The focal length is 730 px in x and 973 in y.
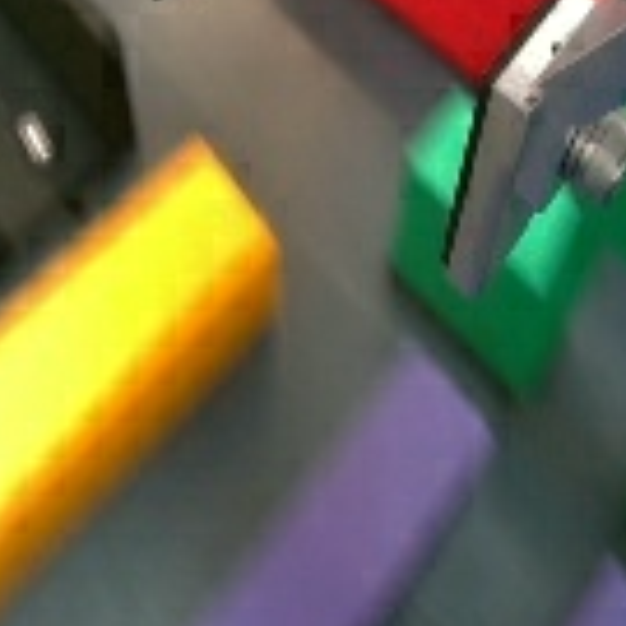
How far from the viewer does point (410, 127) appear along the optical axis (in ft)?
0.985

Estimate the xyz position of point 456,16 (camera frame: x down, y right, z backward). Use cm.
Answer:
(-9.3, 6.0, -29.7)

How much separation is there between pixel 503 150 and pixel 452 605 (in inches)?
5.59

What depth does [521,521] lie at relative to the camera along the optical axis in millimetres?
240

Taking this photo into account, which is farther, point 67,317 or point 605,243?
point 67,317

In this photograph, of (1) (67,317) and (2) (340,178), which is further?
(2) (340,178)

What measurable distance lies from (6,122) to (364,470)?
17.8 cm

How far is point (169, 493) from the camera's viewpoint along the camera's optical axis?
0.236 m

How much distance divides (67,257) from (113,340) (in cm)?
6.6

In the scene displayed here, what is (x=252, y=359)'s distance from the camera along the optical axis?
0.256m

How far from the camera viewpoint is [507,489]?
0.244 meters

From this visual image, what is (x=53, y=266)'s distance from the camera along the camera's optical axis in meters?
0.265

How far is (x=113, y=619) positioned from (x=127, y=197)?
0.119 metres

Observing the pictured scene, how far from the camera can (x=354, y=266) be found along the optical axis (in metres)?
0.273

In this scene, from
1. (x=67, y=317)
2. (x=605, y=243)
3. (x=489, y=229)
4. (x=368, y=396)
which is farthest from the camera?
(x=368, y=396)

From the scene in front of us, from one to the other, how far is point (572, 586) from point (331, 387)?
0.089 meters

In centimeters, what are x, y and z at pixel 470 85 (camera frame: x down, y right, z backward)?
(-7.4, 6.8, -31.1)

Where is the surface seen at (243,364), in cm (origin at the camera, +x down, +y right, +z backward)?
(1.3, -2.4, -25.5)

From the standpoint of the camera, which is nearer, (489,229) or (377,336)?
(489,229)

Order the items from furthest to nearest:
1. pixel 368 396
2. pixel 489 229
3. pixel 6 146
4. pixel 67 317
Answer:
pixel 6 146 > pixel 368 396 > pixel 67 317 > pixel 489 229

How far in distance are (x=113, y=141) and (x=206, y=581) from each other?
130mm

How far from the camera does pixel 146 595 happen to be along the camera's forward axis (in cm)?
22.4

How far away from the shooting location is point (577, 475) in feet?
0.812
